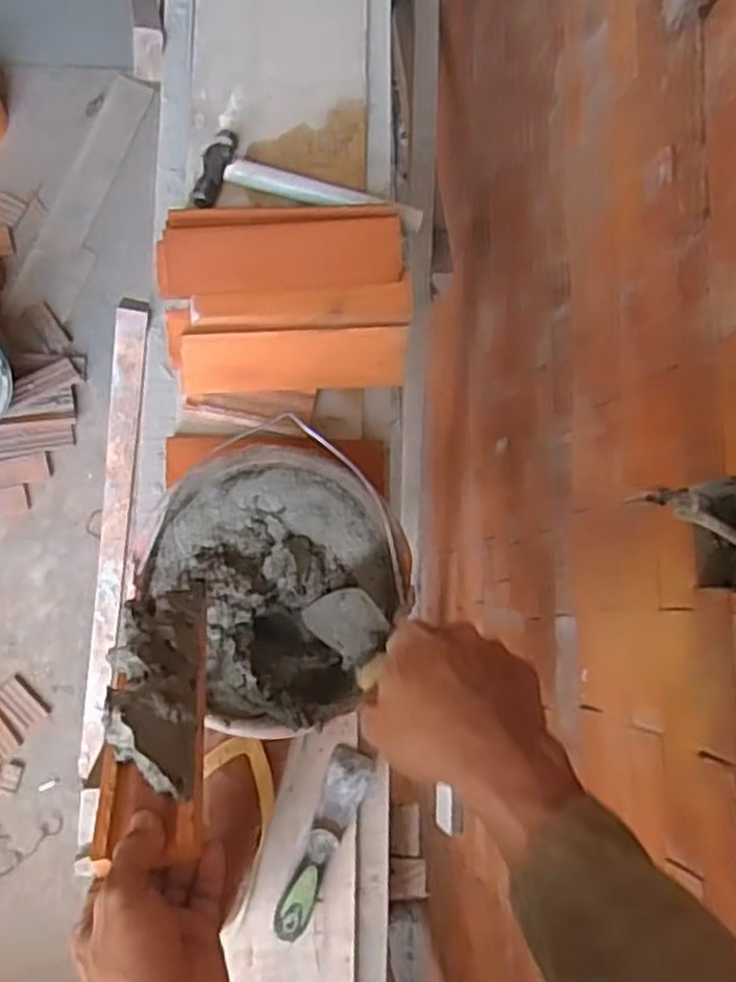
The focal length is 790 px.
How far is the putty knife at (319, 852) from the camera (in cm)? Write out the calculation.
Opposite edges: (358, 749), (287, 942)
Physical span parallel to the image plane ≈ 20.3 cm
Apparent span = √((358 - 287)² + (942 - 749)²) = 206 px
Depth = focal length · physical span / apparent span = 790 · 20.3 / 206 = 77.8 cm
